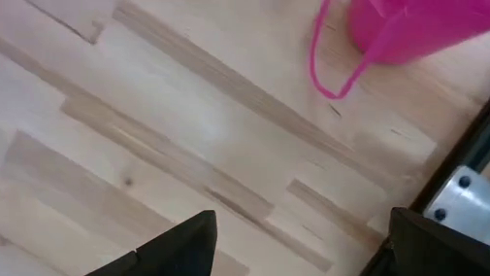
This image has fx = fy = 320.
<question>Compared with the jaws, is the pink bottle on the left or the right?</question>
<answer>right</answer>
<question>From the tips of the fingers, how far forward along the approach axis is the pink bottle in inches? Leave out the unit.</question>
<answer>2.5</answer>
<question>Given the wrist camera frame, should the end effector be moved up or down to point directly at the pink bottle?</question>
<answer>up</answer>
